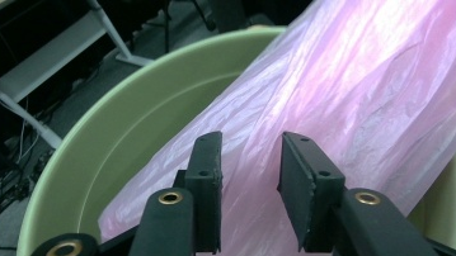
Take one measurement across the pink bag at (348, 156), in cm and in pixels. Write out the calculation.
True size ≈ 10.2 cm
Edges: (242, 75), (413, 206)
Apparent size = √((413 − 242)² + (206 − 75)²) = 215 px
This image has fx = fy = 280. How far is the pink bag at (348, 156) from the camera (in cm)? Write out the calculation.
Distance from the camera = focal length × true size ÷ apparent size = 280 × 10.2 ÷ 215 = 13.3 cm
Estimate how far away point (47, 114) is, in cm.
180.7
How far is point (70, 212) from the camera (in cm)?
17.5
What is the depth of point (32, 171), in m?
1.393
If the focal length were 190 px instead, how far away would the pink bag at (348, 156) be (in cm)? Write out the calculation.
Distance from the camera = focal length × true size ÷ apparent size = 190 × 10.2 ÷ 215 = 9.0 cm
